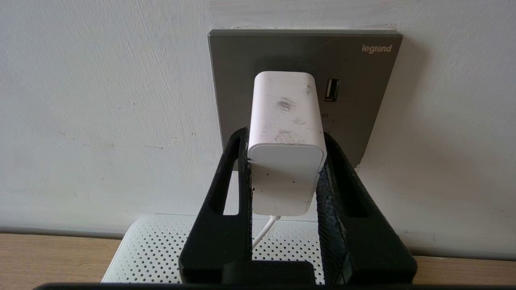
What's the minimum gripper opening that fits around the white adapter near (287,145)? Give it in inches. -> Maybe 1.1 in.
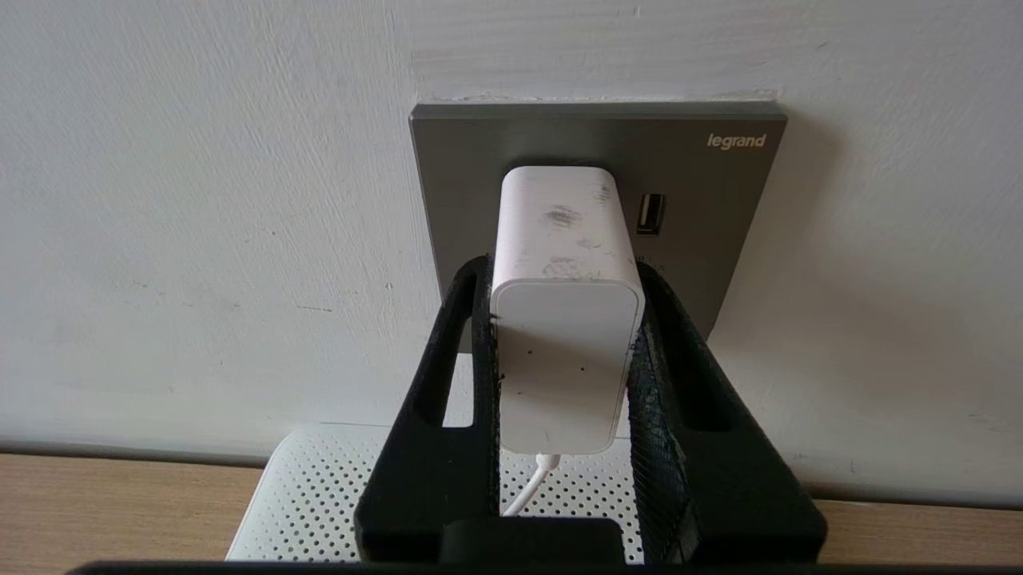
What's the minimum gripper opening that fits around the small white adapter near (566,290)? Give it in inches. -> Maybe 1.2 in.
